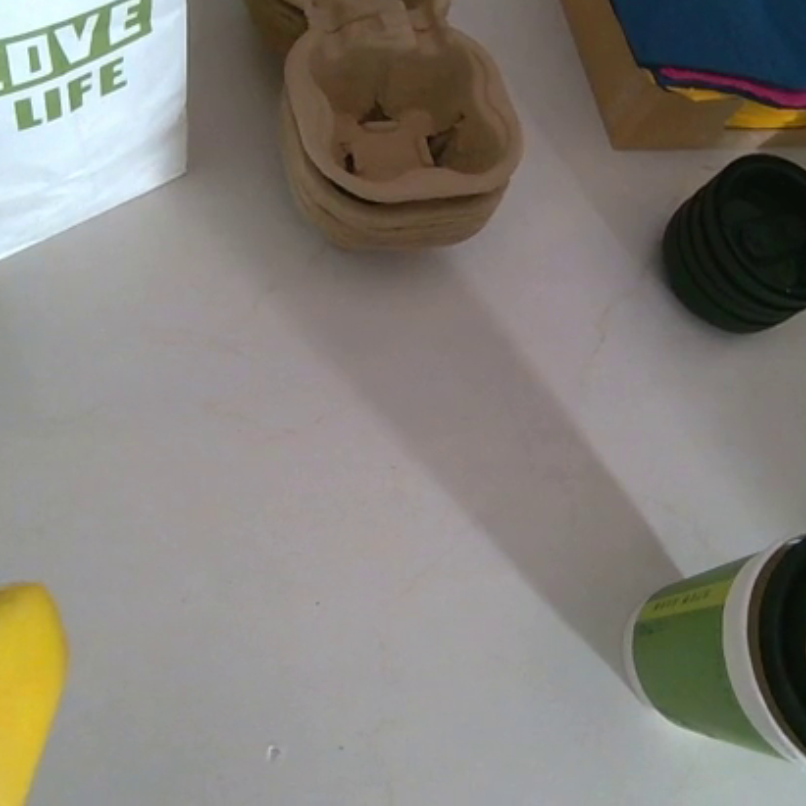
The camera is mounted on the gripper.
Query: Q: in the gripper's frame, how should the end effector translate to align with the white paper bag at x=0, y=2? A rough figure will do.
Result: left 136 mm, up 62 mm
Query: how far away is the white paper bag from the camera in this shot
A rough figure will do.
Result: about 240 mm
